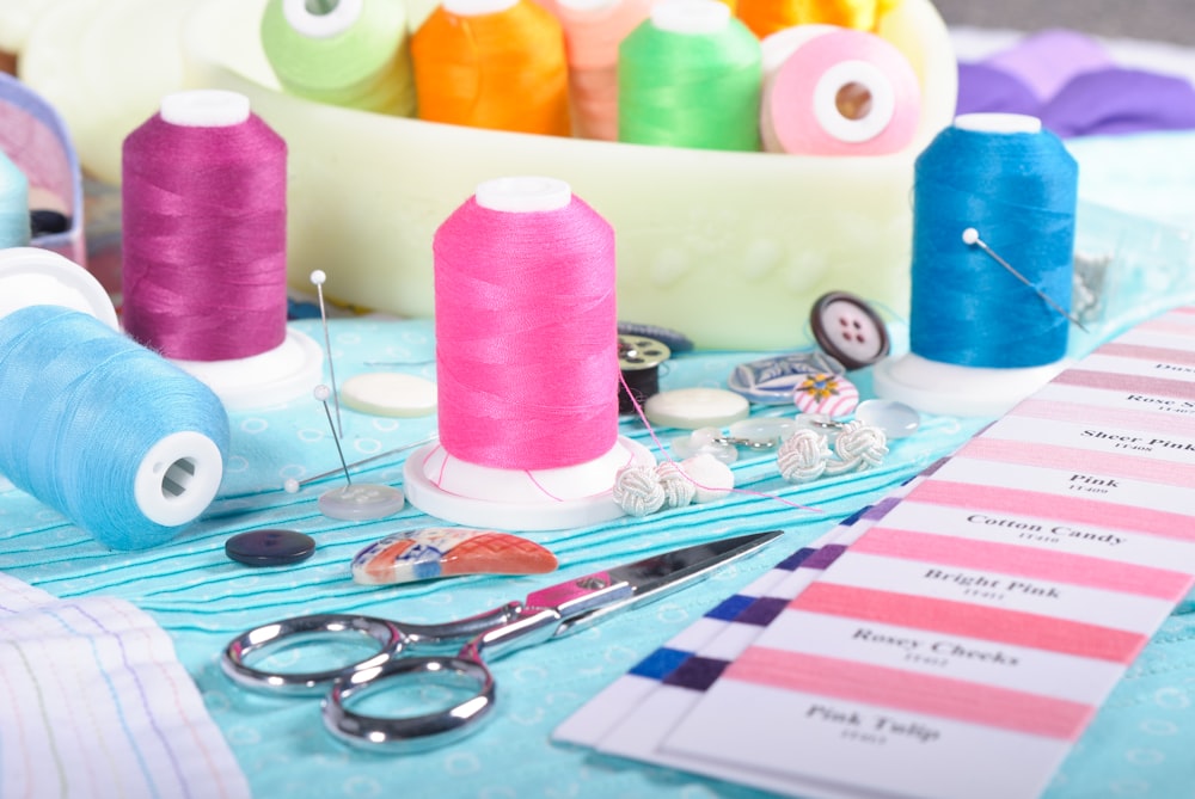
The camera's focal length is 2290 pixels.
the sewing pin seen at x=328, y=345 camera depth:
48 centimetres
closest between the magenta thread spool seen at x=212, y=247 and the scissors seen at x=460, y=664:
the scissors
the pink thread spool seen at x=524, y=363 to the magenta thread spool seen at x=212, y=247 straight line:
10 centimetres
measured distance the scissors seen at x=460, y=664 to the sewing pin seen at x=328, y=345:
12 centimetres
